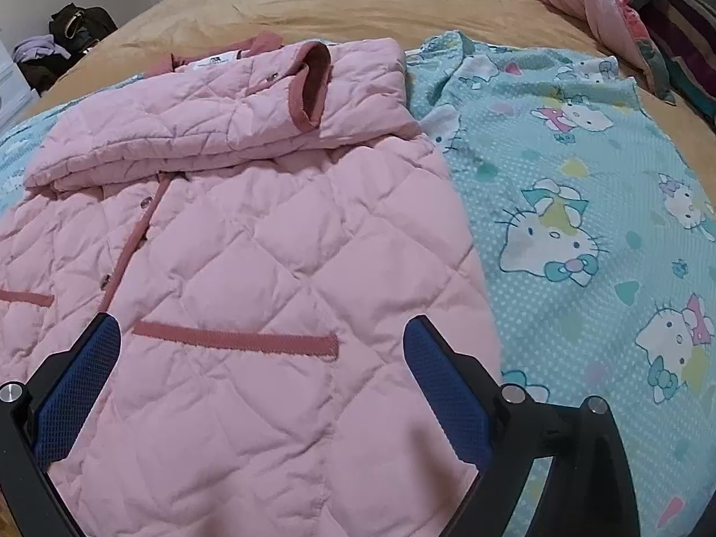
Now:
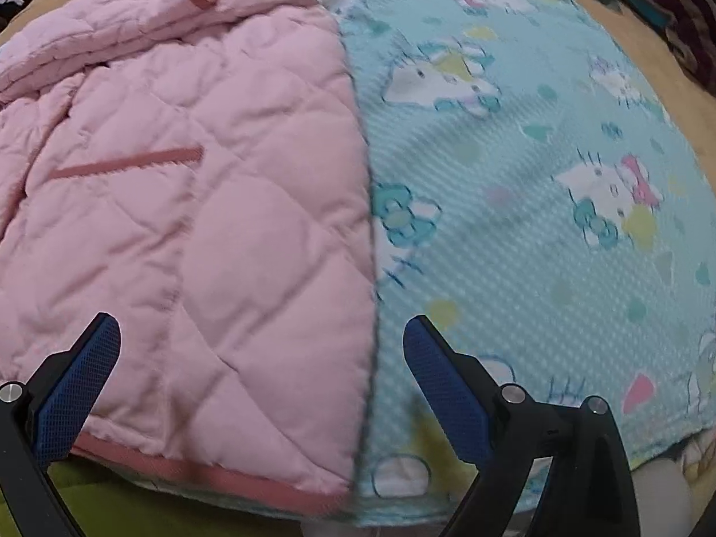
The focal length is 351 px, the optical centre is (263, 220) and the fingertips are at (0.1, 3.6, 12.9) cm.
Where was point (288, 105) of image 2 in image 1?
[430, 298]
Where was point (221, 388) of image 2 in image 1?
out of view
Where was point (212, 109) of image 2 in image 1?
[343, 288]
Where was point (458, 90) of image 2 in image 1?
[562, 249]
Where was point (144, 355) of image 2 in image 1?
out of view
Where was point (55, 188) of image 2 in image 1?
[152, 352]
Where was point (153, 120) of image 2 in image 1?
[269, 286]
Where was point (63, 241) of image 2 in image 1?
[176, 427]
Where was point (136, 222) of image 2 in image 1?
[270, 424]
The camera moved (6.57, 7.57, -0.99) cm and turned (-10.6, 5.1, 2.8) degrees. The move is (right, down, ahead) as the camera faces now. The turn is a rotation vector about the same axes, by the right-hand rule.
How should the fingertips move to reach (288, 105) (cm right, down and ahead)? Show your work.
In image 1: (430, 298)
Lens distortion: too large to triangulate
Estimated depth ≈ 21.2 cm
Right of the camera ≈ 1.6 cm
Down from the camera ≈ -7.2 cm
From the fingertips = (right, down, depth) - fingertips = (1.6, -7.2, 21.2) - (0.1, 3.6, 12.9) = (1.5, -10.8, 8.3) cm
Would closing now pinch that exact spot? no
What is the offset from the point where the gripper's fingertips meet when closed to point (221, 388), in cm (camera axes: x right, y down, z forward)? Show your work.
In image 1: out of view, so can't triangulate
Estimated depth ≈ 13.7 cm
Right of the camera ≈ -1.8 cm
Down from the camera ≈ 7.1 cm
From the fingertips = (right, down, depth) - fingertips = (-1.8, 7.1, 13.7) - (0.1, 3.6, 12.9) = (-1.9, 3.5, 0.8) cm
Would closing now pinch that exact spot? no
